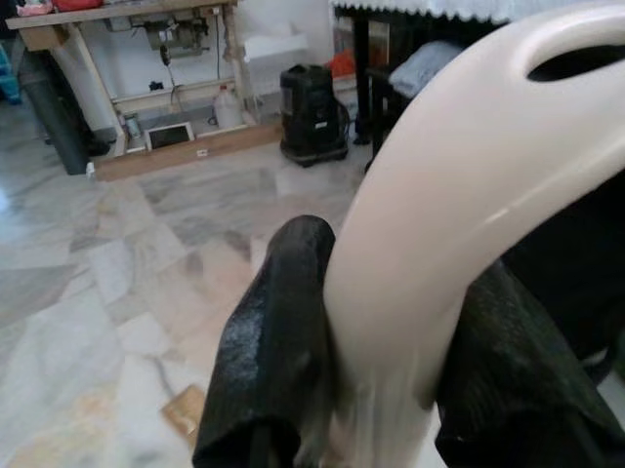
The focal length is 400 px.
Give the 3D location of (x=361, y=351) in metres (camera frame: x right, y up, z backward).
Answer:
(0.008, -0.019, -0.062)

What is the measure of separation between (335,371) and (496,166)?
0.044 meters

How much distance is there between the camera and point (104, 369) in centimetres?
98.6

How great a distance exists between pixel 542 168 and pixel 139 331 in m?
1.168

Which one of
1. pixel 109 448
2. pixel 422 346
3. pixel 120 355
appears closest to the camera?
pixel 422 346

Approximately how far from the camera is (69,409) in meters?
0.907

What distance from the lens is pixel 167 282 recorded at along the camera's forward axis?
1.224 metres

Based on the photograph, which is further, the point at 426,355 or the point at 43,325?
the point at 43,325

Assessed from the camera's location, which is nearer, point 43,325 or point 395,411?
point 395,411

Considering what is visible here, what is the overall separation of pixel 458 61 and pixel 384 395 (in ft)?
0.206

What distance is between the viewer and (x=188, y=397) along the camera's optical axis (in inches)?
35.40

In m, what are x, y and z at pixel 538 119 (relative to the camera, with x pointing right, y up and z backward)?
(0.037, 0.018, -0.064)

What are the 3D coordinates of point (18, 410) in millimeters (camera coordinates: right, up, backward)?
(-682, -419, -918)

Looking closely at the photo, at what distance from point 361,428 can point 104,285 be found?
1349mm

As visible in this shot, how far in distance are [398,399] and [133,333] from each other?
114.5 cm

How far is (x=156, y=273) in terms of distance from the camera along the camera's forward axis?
125.8 cm

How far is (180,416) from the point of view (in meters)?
0.866

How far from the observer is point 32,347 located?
106.1 cm

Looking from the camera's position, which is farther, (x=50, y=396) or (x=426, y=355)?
(x=50, y=396)

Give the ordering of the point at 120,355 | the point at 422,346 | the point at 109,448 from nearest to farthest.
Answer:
1. the point at 422,346
2. the point at 109,448
3. the point at 120,355

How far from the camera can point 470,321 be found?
0.061 meters

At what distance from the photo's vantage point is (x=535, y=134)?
0.064m
